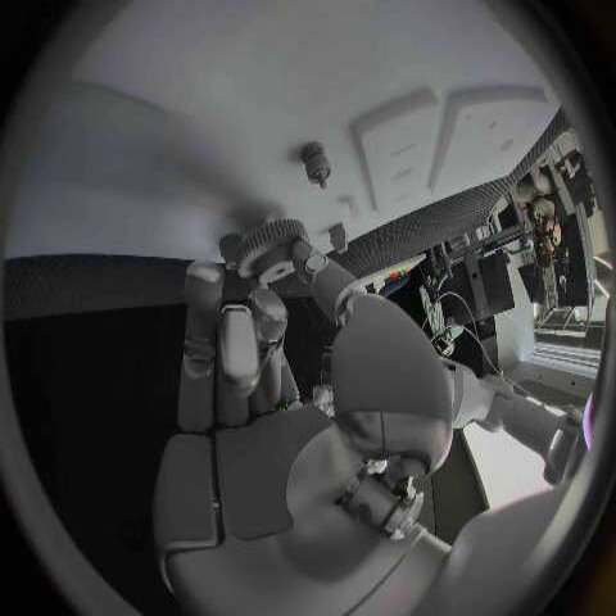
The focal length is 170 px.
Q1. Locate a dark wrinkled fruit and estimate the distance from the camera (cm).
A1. Not in the image.

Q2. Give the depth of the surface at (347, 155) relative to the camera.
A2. 9.3cm.

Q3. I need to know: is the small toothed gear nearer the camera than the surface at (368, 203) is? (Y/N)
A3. Y.

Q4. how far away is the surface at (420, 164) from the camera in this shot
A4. 10.3cm.

